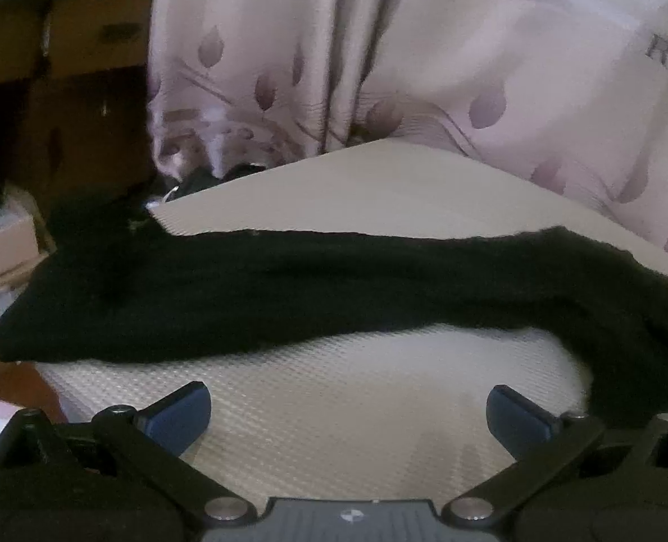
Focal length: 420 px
[request] Pick the farther one: pixel [316, 263] or pixel [142, 471]. Answer in a sentence.
[reply] Between pixel [316, 263] and pixel [142, 471], the one lying at greater depth is pixel [316, 263].
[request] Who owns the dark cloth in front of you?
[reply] I can't tell from the photo who owns it.
[request] What distance is pixel [416, 327] from the camera at? [millimeters] Answer in a sentence.
[reply] Pixel [416, 327] is at a depth of 226 mm.
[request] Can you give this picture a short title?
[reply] Dark cloth on a pale surface
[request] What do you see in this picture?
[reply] A long piece of dark fabric lies across a pale textured surface, with leaf-patterned fabric behind it and my gripper's two blue-padded fingers in the foreground.
[request] Camera-wise, the black knitted garment at [300, 294] or pixel [58, 384], which is closer? Answer in a sentence.
[reply] Of the black knitted garment at [300, 294] and pixel [58, 384], the lower depth value goes to pixel [58, 384].
